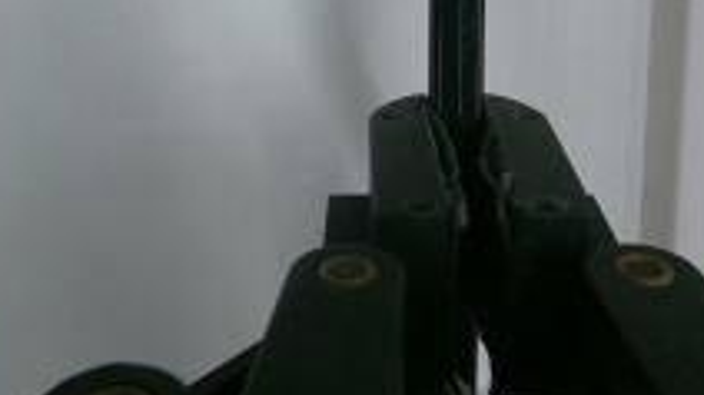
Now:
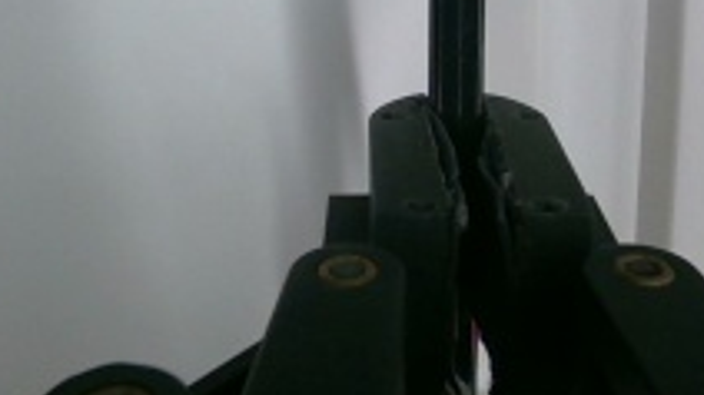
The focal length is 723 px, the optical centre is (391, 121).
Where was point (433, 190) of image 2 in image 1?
on the gripper
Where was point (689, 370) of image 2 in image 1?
on the gripper
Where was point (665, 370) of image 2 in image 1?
on the gripper
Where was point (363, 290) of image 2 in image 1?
on the gripper
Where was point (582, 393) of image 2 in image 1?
on the gripper
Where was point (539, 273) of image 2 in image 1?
on the gripper
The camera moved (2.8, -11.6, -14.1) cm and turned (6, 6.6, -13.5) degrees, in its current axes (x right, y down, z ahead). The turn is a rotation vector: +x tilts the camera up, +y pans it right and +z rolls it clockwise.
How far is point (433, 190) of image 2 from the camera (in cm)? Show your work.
Match in image 1: it moves with the camera, so can't triangulate
Depth ≈ 8.4 cm
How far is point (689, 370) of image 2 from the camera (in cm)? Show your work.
Match in image 1: it moves with the camera, so can't triangulate
Depth ≈ 5.9 cm
